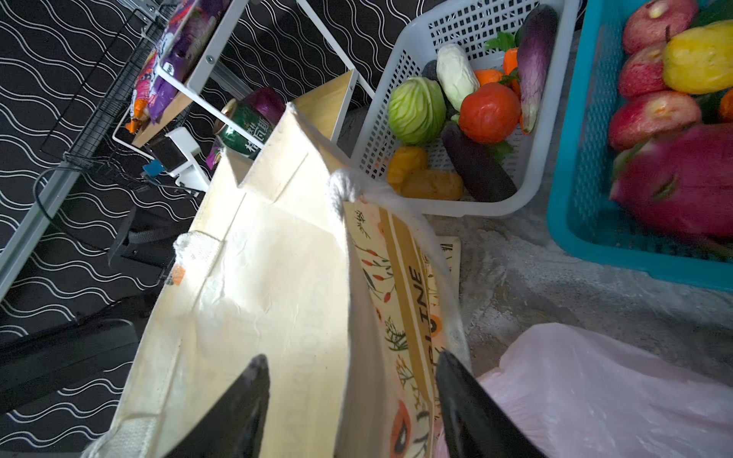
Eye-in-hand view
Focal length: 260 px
Prompt: To line the gripper up with the teal plastic basket seen at (x=594, y=231) along the image's horizontal axis, should it move left or right?
Response: right

Prompt: Which way, left or right, should the teal plastic basket seen at (x=594, y=231) be dragged across the image to reach the small green can seen at (x=245, y=116)?
Response: left

Prompt: As seen in this image, should the gripper go up or down to move away from the small green can seen at (x=245, y=116)?
Response: down

Prompt: Tell me whether the dragon fruit seen at (x=653, y=175) has to head closer to the camera or farther from the camera to reach the small green can seen at (x=245, y=116).
Response: farther

Prompt: Which side of the image would the yellow fruit seen at (x=408, y=161) move toward on its way to the small green can seen at (x=245, y=116), the left or the right?
Response: left

Prompt: Looking across the image horizontally, which side of the dragon fruit seen at (x=653, y=175) are the gripper fingers on?
Response: left

